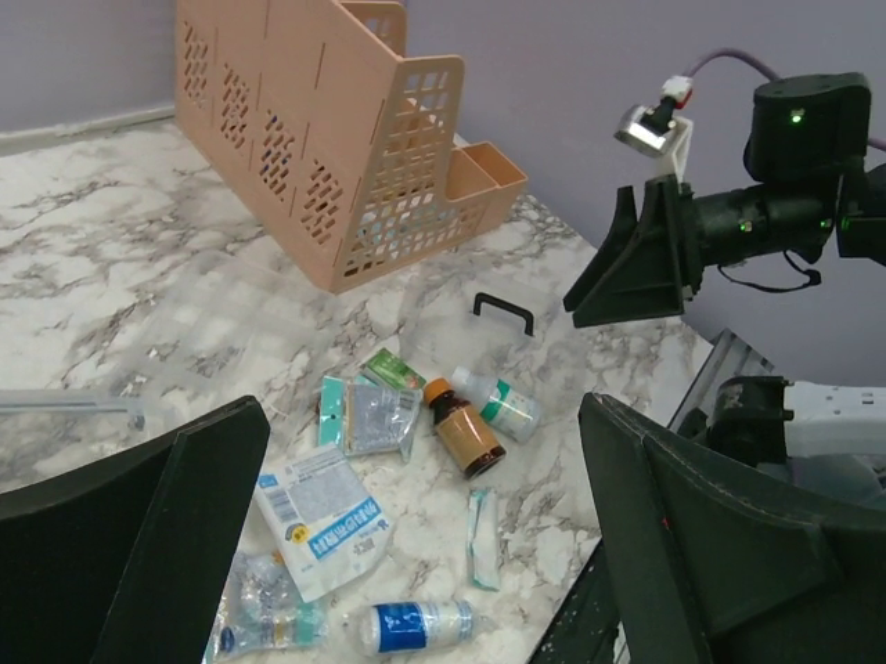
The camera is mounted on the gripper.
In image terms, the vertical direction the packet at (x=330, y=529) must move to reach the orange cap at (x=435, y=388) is up.
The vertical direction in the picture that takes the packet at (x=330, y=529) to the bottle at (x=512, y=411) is up.
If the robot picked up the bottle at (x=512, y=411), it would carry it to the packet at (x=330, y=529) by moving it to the left in the frame.
